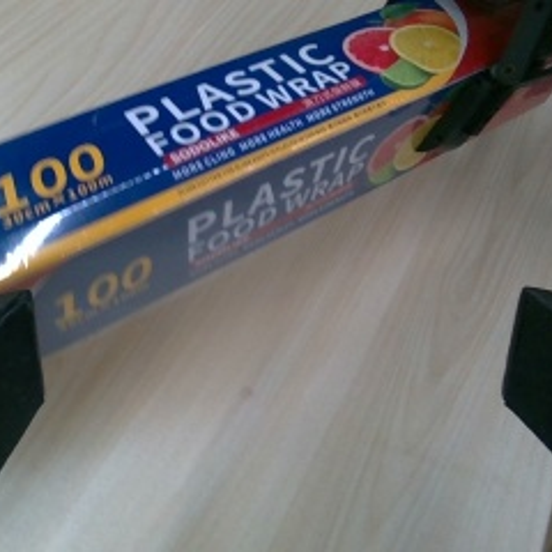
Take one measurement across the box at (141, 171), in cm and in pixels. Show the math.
Real size ≈ 7.2 cm
Edge pixels: (117, 102), (182, 284)
Size in pixels = √((182 - 117)² + (284 - 102)²) = 193 px
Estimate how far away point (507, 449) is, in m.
0.24
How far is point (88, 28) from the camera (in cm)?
35.4
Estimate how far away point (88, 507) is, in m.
0.22
